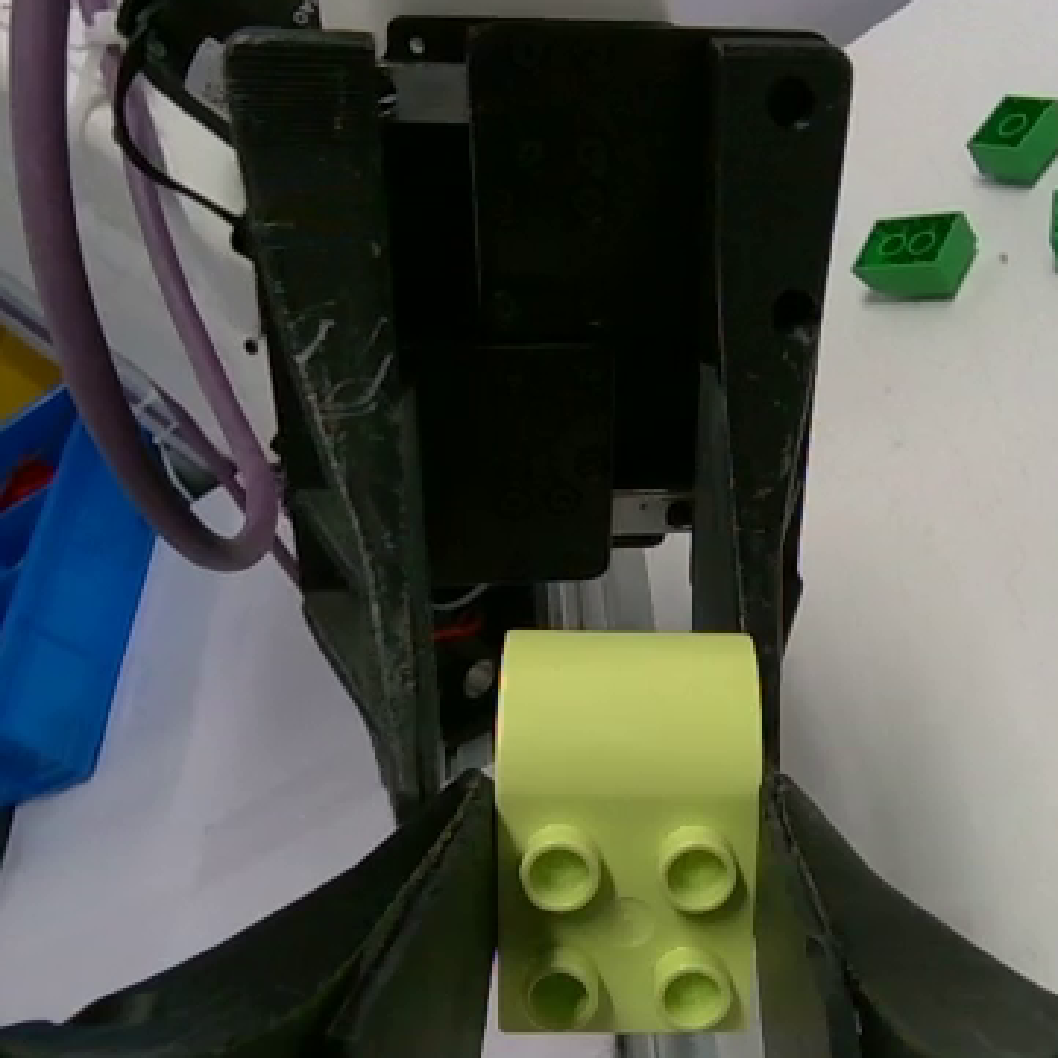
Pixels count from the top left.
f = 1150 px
Question: Is the width of the bright green lego near column 918, row 256 shorter than 1 in? Reply YES or NO.
Answer: NO

Question: Toward the bright green lego near column 918, row 256: must the pale yellow-green lego near column 631, row 734 shift left or right in the frame?
Answer: right

Question: Relative to the pale yellow-green lego near column 631, row 734, is the bright green lego near column 918, row 256 farther from or closer to the camera?
Answer: farther

